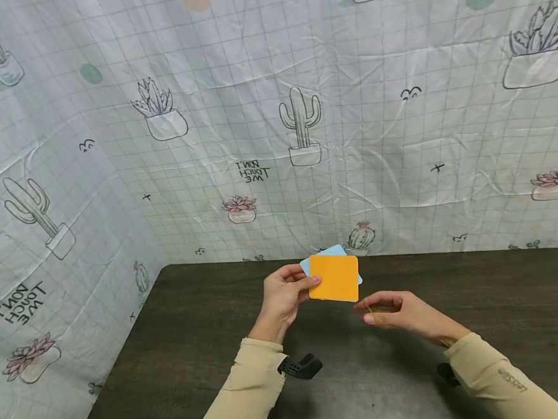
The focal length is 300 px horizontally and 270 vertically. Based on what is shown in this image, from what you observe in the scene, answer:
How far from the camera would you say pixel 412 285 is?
2.257 ft

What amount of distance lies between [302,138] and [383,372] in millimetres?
474

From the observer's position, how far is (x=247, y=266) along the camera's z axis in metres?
0.792

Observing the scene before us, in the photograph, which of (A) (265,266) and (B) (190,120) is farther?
(A) (265,266)

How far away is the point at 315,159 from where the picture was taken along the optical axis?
23.27 inches

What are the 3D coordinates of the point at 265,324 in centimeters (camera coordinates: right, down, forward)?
(-2.2, 19.2, 46.2)

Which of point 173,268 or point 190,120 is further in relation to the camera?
point 173,268

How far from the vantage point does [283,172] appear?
611 mm

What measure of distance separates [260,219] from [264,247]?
0.320 ft

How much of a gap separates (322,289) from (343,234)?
0.223m

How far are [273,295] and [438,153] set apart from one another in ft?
1.330

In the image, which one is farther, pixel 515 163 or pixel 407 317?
pixel 515 163

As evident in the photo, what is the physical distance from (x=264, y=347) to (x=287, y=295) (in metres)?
0.091

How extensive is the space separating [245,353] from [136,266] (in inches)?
15.63

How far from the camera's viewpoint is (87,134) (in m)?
0.560

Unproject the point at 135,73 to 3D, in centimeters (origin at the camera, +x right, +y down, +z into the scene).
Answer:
(-24.4, -25.6, 49.9)

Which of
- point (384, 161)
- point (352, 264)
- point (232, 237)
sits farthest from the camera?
point (232, 237)

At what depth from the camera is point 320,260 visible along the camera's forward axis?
0.534 metres

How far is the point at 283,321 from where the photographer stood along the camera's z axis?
482 mm

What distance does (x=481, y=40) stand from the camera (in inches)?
17.97

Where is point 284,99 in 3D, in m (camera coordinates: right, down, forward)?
(0.008, -0.208, 0.518)

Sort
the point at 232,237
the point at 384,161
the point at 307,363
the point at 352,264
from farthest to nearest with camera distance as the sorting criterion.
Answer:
the point at 232,237 → the point at 384,161 → the point at 352,264 → the point at 307,363

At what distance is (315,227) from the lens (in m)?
0.708
